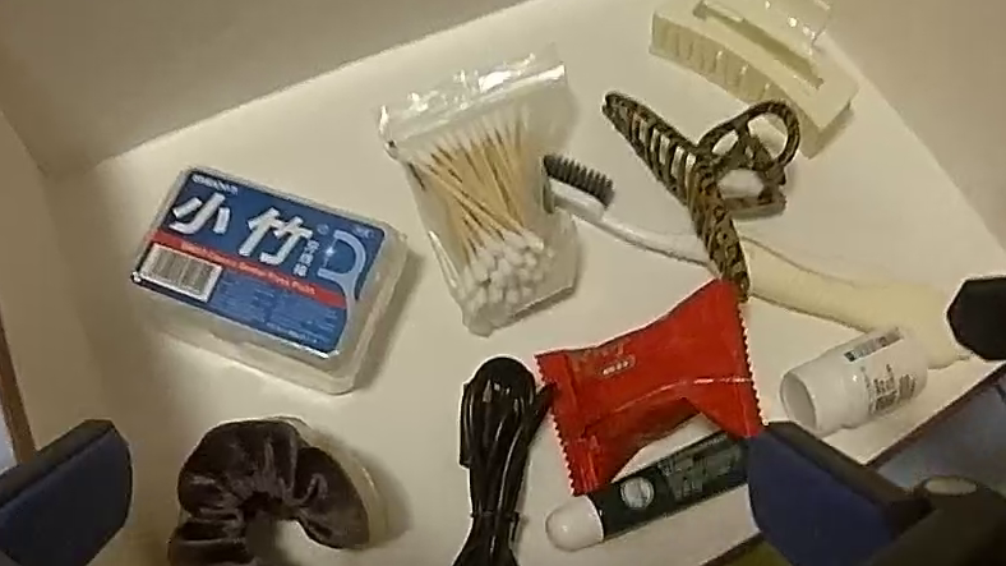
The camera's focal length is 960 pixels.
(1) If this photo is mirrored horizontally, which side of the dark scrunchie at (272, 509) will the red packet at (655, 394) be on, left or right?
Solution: Left
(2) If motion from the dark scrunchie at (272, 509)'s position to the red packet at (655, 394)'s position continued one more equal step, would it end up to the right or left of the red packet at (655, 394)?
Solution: Right
